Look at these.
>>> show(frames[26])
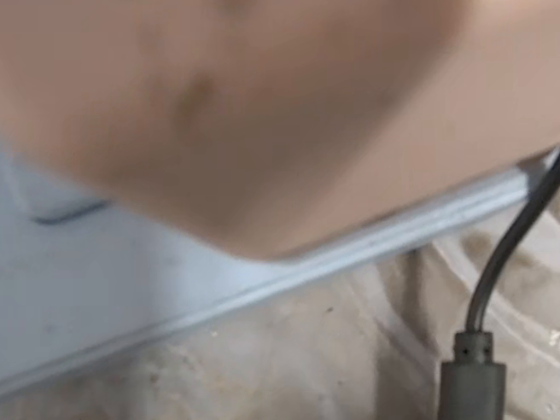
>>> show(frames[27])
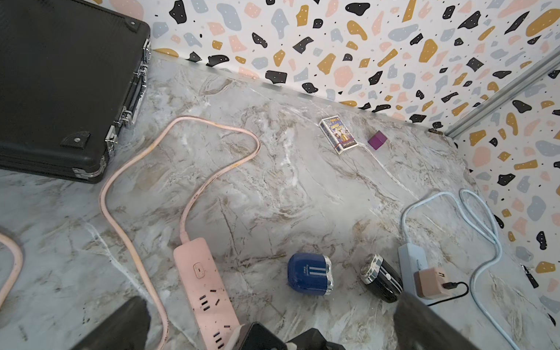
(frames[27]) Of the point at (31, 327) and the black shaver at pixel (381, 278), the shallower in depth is the point at (31, 327).
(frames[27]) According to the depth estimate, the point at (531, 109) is 70.7 centimetres from the camera.
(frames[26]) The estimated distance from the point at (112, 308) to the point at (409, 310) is 4.5 centimetres.
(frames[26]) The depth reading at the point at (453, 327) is 9.4 centimetres.
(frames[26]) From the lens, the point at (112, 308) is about 7.9 centimetres away.
